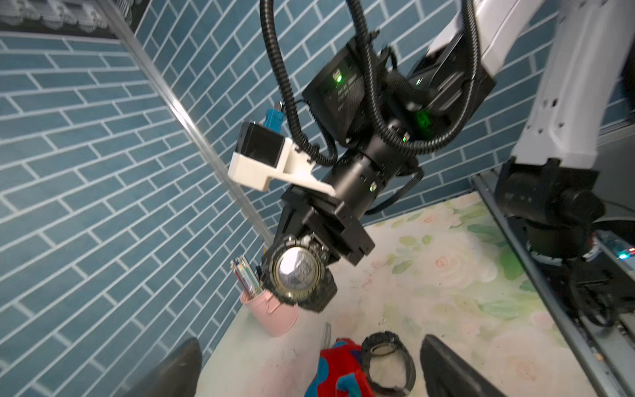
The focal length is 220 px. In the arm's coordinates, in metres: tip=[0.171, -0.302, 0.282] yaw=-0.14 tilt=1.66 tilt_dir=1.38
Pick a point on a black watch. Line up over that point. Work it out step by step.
Black watch: pixel (297, 273)
Spot straight below the gripper: below the picture
Error right in the picture ≈ -0.024 m
Error up in the picture ≈ 0.084 m
Picture right, in the arm's axes = (cos(yaw), sin(yaw)) = (cos(-0.14), sin(-0.14)) = (0.990, -0.140)
Picture up, in the arm's axes = (-sin(yaw), cos(yaw)) = (0.140, 0.990)
Move = error right × picture right + error up × picture up = -0.024 × (0.990, -0.140) + 0.084 × (0.140, 0.990) = (-0.012, 0.087) m
Target = tip + move = (0.171, -0.302) + (-0.012, 0.087) = (0.159, -0.215) m
Length of the move = √((-0.012)² + 0.087²) = 0.088 m
Lined up already (within 0.02 m)? 0.088 ≥ 0.02, so no
